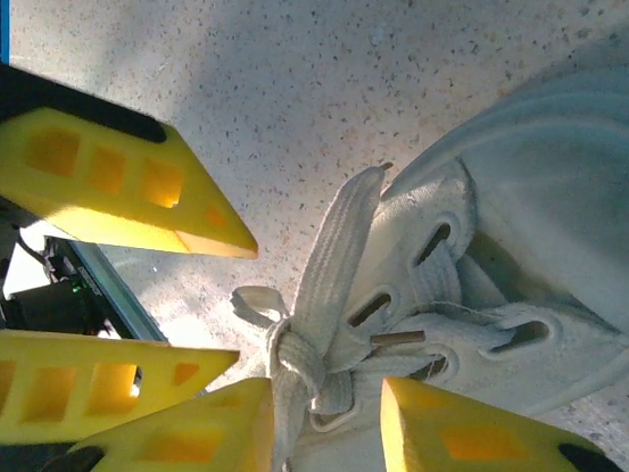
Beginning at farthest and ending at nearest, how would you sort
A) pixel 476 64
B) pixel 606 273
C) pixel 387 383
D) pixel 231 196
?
pixel 231 196
pixel 476 64
pixel 606 273
pixel 387 383

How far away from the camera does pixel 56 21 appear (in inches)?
16.15

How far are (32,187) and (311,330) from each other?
0.271 ft

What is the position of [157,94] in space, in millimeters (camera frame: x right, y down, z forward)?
(-113, -102, 320)

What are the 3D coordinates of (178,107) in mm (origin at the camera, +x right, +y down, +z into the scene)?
(-94, -89, 307)

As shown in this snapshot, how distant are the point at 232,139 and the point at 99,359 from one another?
0.198m

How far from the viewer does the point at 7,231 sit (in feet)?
0.441

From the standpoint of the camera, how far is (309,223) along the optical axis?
245 millimetres

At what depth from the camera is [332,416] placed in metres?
0.151

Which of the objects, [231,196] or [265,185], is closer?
[265,185]

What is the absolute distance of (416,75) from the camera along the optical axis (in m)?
0.189

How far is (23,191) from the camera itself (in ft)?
0.310

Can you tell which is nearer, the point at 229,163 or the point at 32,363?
the point at 32,363

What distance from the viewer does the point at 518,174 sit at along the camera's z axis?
12.3 cm

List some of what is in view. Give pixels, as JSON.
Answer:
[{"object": "bunched white lace knot", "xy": [294, 355]}]

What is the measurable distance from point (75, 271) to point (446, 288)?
45.5cm

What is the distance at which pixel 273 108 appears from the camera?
0.813 ft

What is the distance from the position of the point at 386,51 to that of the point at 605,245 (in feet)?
0.418
